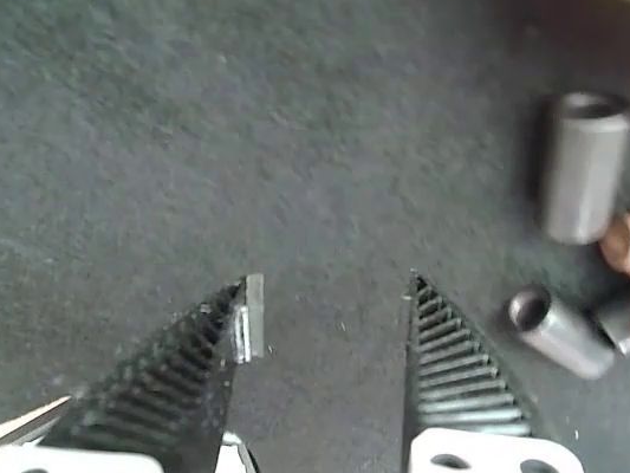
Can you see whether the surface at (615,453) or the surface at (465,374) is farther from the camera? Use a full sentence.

Comparing the surface at (465,374) and the surface at (615,453), the more distant object is the surface at (615,453).

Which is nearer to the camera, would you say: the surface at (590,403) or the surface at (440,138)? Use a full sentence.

In the comparison between the surface at (590,403) and the surface at (440,138), the closer to the camera is the surface at (440,138).

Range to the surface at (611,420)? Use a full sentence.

The photo places the surface at (611,420) at a depth of 7.0in.

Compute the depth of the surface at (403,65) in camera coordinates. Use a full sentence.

The range from the camera to the surface at (403,65) is 4.5in.

